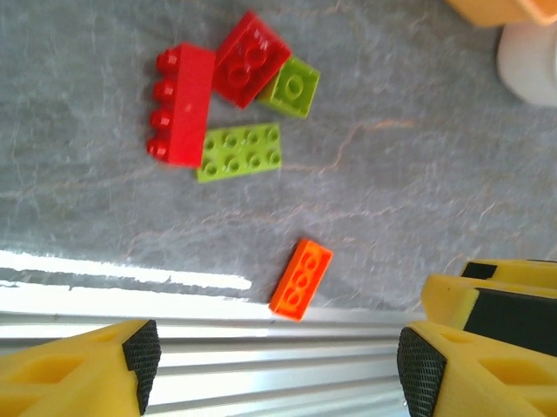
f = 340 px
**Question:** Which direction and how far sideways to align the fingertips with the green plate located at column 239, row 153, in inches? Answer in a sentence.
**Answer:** The lateral shift required before the jaws line up with the green plate located at column 239, row 153 is 1.0in to the left.

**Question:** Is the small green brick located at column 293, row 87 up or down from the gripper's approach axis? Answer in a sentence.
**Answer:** For pointing at the small green brick located at column 293, row 87, the required vertical shift in the gripper's own frame is up.

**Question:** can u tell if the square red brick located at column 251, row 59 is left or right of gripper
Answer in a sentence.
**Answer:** Measured against the claw, the square red brick located at column 251, row 59 lies left.

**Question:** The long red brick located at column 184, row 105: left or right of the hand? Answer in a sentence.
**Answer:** To bring the tool in line with the long red brick located at column 184, row 105, nudge it left.

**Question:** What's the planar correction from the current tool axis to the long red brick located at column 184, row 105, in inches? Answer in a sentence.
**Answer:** In the tool frame, pointing the fingers straight at the long red brick located at column 184, row 105 calls for a shift of 2.0in to the left and 1.7in up.

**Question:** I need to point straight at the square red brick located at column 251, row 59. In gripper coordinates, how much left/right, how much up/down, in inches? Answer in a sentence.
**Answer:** The alignment correction needed for the square red brick located at column 251, row 59 in the gripper's own frame is 0.7in to the left and 2.5in up.

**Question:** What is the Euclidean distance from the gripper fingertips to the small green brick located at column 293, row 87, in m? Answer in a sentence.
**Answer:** Measured at the fingertips, my distance to the small green brick located at column 293, row 87 is 0.180m.

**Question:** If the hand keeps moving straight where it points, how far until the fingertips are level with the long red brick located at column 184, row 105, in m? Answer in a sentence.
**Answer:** The fingertips would draw level with the long red brick located at column 184, row 105 after a forward move of 0.117m.

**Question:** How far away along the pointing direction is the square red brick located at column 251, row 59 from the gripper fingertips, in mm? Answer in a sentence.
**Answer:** Along where the gripper points, the separation between its tips and the square red brick located at column 251, row 59 is 155mm.

